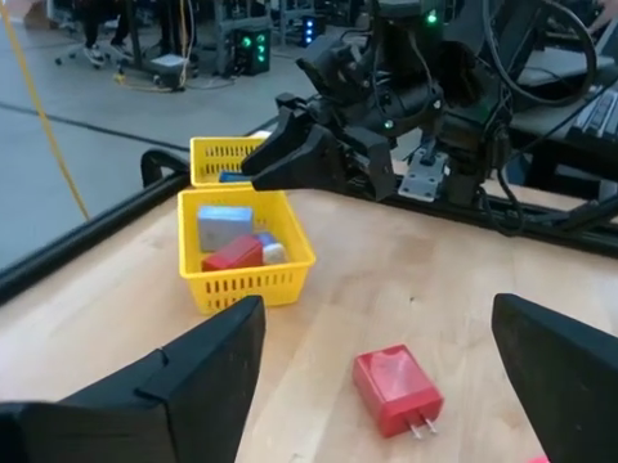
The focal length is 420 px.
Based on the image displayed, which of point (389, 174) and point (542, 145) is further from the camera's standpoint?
point (542, 145)

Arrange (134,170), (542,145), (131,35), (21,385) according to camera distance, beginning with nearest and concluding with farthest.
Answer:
(21,385) → (542,145) → (134,170) → (131,35)

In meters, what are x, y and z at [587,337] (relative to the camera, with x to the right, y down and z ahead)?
(0.052, 0.020, 0.073)

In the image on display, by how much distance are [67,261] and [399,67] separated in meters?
0.37

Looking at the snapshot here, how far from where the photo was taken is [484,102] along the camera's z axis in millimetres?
460

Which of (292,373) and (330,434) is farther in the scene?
(292,373)

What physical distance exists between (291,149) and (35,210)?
7.138 feet

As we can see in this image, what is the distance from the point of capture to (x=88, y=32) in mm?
4554

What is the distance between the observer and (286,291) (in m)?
0.38

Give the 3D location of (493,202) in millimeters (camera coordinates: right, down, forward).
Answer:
(259, -41, 566)

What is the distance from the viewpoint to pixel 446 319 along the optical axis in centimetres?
39.3

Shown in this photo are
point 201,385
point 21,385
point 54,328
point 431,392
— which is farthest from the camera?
point 54,328

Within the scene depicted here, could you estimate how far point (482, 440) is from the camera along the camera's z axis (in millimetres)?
289

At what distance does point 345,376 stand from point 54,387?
0.703 feet

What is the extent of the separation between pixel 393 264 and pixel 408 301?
61mm

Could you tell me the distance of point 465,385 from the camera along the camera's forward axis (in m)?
0.33

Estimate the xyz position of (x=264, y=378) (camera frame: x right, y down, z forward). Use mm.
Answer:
(-34, 115, 327)

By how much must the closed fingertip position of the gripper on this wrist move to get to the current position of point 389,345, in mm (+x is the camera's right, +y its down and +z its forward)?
(53, 80, 254)

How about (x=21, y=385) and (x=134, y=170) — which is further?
(x=134, y=170)

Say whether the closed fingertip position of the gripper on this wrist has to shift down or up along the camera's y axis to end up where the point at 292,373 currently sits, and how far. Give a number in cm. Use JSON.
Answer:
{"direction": "down", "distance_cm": 9.3}

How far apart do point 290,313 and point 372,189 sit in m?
0.14

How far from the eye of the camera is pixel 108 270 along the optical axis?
428 millimetres

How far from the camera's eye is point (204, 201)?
0.45m

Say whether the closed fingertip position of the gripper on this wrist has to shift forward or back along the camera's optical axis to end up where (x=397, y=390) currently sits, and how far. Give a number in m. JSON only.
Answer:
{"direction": "forward", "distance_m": 0.182}

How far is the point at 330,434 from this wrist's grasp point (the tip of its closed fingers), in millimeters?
218

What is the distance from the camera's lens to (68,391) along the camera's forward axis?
0.31 meters

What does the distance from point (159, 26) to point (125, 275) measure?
485.3 cm
